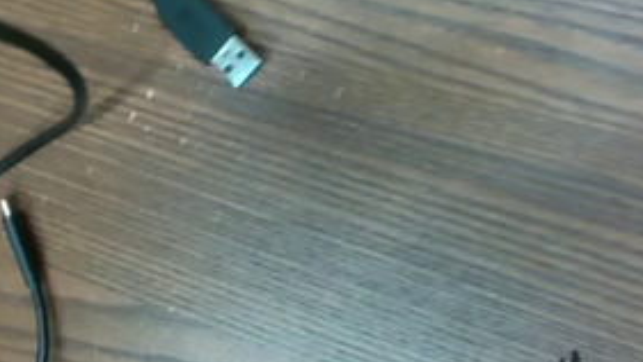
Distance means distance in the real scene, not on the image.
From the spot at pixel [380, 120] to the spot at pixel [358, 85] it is 13 millimeters.
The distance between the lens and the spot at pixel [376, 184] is 243 millimeters.
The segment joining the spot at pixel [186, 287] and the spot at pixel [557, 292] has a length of 123 millimeters.
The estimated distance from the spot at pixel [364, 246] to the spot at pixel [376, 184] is 22 millimeters.
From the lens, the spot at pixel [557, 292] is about 241 millimeters away.
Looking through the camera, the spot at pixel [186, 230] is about 262 millimeters away.
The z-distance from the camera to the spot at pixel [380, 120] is 237 millimeters.
